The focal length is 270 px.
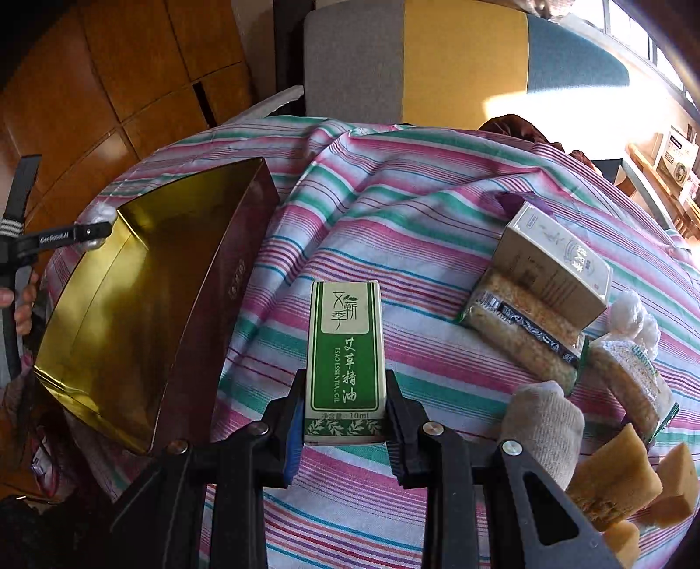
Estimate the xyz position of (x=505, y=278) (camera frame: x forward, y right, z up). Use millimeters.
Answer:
(172, 119, 20)

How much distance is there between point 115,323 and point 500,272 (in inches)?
14.95

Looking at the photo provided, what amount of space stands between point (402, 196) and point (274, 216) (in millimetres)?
129

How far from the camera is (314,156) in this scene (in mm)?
282

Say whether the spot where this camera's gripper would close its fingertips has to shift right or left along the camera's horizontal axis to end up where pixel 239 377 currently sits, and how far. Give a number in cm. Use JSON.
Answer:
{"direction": "left", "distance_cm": 7.2}

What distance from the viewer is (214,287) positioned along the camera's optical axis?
166 mm

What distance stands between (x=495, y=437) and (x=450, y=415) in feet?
0.112

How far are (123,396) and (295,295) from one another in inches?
7.45

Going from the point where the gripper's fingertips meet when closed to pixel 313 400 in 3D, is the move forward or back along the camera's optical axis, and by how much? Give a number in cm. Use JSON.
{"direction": "back", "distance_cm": 3.3}

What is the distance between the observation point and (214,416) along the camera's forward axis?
0.509ft

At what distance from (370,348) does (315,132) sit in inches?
14.00

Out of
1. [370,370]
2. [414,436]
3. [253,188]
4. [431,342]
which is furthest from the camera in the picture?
[253,188]

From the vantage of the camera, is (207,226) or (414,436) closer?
(414,436)

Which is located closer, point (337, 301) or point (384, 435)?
point (384, 435)

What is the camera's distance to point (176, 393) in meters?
0.123

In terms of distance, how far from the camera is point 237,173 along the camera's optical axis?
0.821ft

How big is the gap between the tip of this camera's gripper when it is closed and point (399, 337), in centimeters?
5.9

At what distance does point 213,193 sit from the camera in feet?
0.908

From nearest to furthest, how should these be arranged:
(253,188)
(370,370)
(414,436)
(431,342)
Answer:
(414,436) → (370,370) → (431,342) → (253,188)

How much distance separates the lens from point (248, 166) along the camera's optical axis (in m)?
0.243

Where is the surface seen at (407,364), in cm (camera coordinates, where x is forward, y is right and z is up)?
(16.5, 4.0, -3.7)

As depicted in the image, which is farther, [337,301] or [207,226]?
[207,226]

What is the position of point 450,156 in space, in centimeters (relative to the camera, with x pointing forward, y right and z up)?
(28.0, 13.4, 18.6)

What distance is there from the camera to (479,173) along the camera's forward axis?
0.269m

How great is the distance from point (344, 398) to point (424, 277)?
13.1cm

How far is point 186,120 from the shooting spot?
0.802 meters

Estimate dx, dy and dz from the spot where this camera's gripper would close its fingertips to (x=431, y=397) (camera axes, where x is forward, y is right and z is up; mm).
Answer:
(23, 52, -20)
